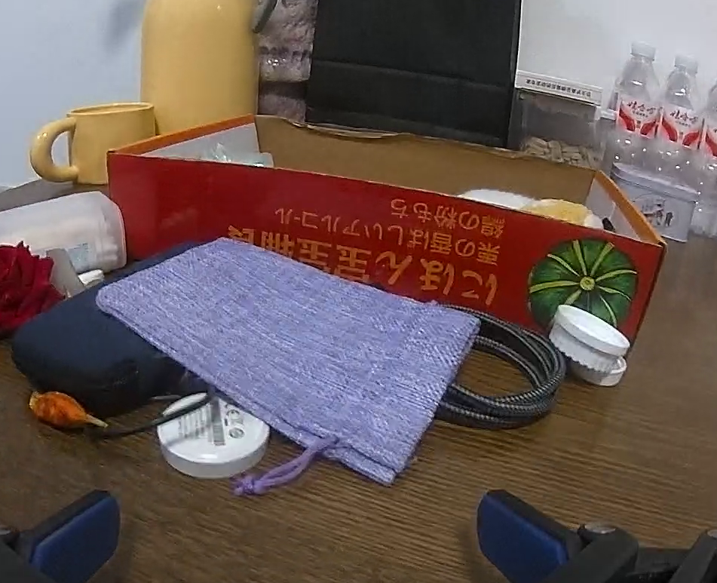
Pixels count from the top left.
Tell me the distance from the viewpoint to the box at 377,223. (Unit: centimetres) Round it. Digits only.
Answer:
29
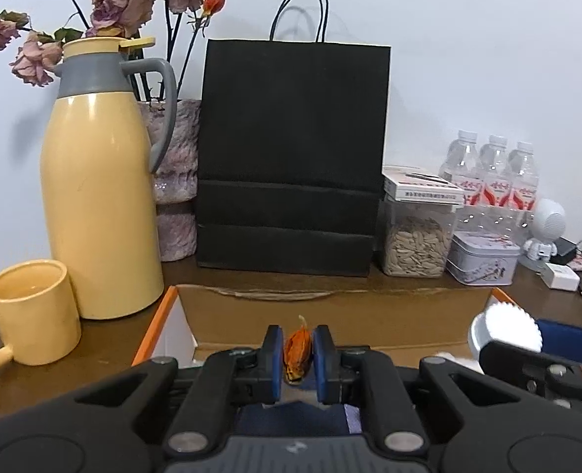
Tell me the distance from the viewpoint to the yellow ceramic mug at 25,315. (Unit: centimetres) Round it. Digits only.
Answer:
26
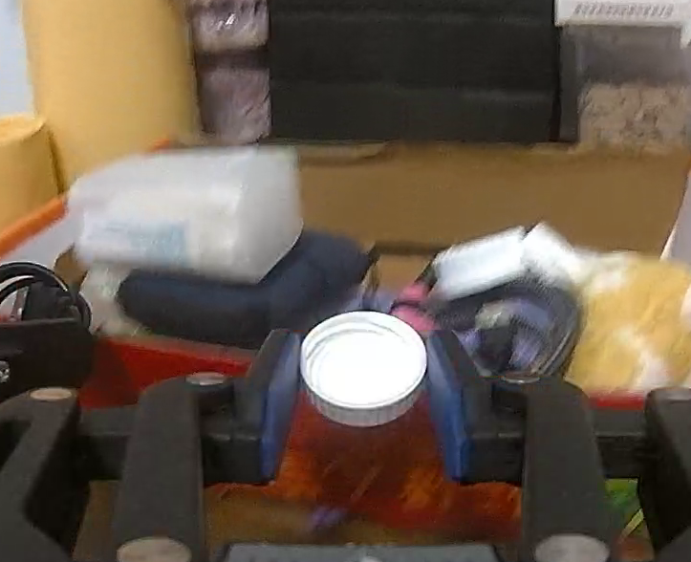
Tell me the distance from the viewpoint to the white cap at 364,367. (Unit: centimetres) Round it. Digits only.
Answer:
14
